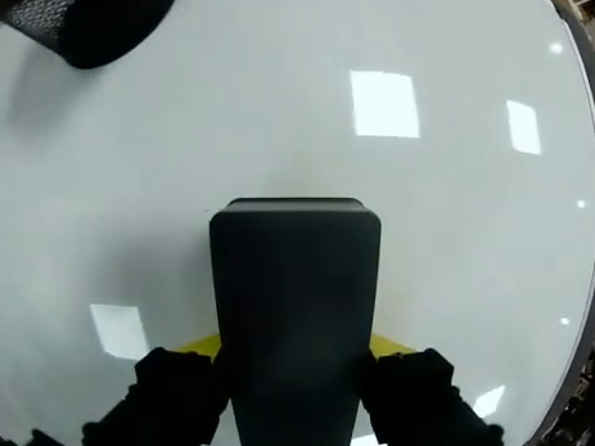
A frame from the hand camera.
Taking depth into account, what's the distance between pixel (59, 273) and pixel (64, 152)? Round it.
In the real scene, pixel (59, 273) and pixel (64, 152) are separated by 7 centimetres, point to point.

Taking depth into account, what's the distance between pixel (285, 328) and pixel (154, 240)? Round it.
In the real scene, pixel (285, 328) and pixel (154, 240) are separated by 7 centimetres, point to point.

Taking depth into account, what's the distance between pixel (357, 134) and pixel (172, 221)? Round it.
In the real scene, pixel (357, 134) and pixel (172, 221) are separated by 9 centimetres, point to point.

Tell me if pixel (285, 328) is nearer to the camera than 10 centimetres.
yep

Does pixel (64, 152) fall at a range of less than 4.5 centimetres from the camera?
nope

the depth at pixel (154, 240)? Round it.
In camera coordinates, pixel (154, 240) has a depth of 11 centimetres.

Compute the depth of pixel (59, 273) in camera coordinates. Round it.
Seen from the camera, pixel (59, 273) lies at a depth of 11 centimetres.

